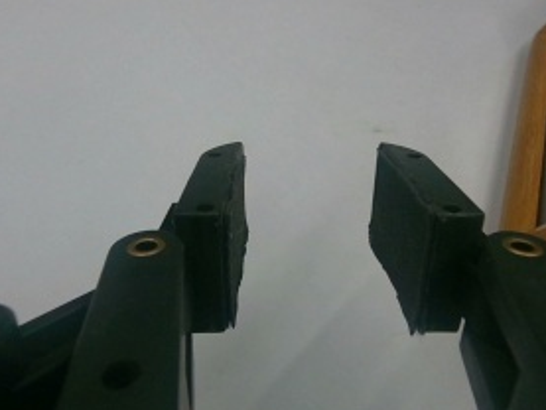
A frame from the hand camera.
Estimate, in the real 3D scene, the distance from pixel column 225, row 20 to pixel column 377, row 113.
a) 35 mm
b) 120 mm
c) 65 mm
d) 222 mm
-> b) 120 mm
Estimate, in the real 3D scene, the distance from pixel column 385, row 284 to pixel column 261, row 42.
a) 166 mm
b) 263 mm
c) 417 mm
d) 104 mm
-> a) 166 mm
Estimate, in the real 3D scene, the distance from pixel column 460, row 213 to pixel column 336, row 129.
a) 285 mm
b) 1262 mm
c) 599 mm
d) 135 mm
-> d) 135 mm
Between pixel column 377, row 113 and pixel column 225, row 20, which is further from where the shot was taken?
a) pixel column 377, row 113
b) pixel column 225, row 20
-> b) pixel column 225, row 20
